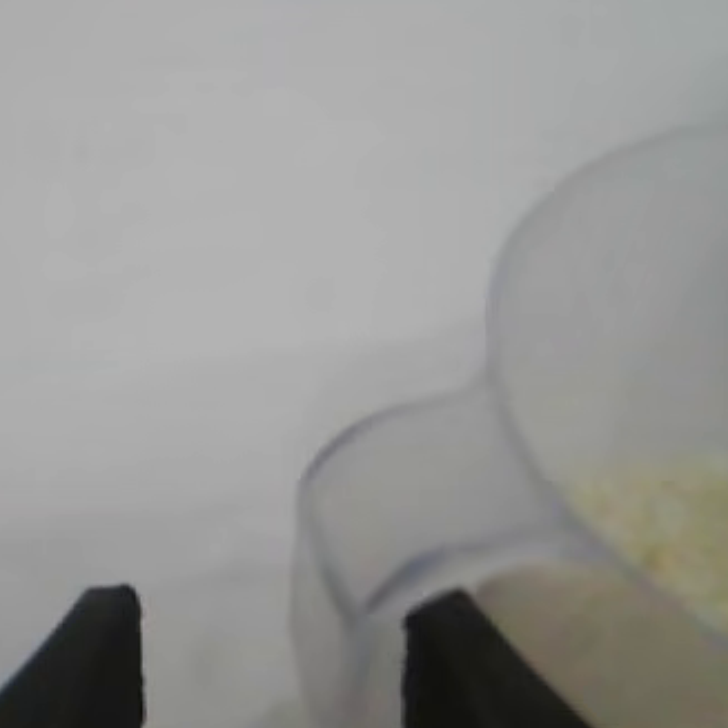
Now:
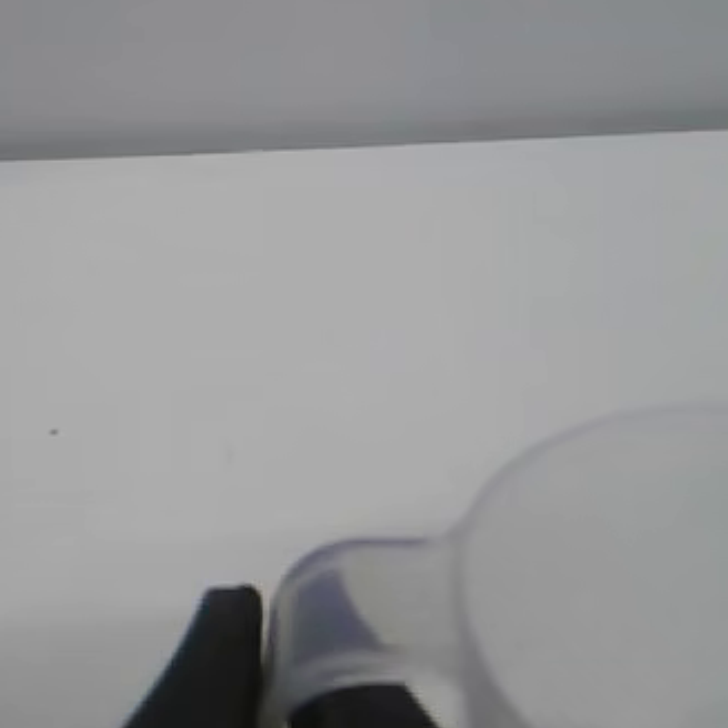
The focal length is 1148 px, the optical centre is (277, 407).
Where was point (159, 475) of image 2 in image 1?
[19, 175]
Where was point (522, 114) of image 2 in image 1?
out of view
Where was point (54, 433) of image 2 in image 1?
out of view
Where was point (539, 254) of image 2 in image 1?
out of view
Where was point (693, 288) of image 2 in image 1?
out of view
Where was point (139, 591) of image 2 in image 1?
[3, 263]
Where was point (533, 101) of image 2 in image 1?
out of view
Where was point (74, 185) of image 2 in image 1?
out of view
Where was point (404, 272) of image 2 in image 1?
out of view
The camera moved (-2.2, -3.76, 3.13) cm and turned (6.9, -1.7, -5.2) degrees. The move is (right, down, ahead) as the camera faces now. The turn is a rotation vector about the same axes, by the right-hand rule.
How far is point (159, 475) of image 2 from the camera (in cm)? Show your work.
Match in image 1: (19, 175)
Lens distortion: small
With the camera's turn undone = (19, 175) rotated by (-6.9, 1.7, 5.2) degrees = (74, 297)
Disparity in y = 297 - 475 = -178 px
Pixels from centre = 297 - 407 = -110 px
Depth = (focal length * move down - pixels from centre * move ahead) / disparity = (1148 * (-3.76) - (-110) * 3.13) / (-178) = (-4316.48 - (-344.3)) / (-178) = -3972.18 / (-178) = 22.3 cm
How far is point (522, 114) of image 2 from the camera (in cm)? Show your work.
Match in image 1: out of view, so can't triangulate
Estimated depth ≈ 34.4 cm
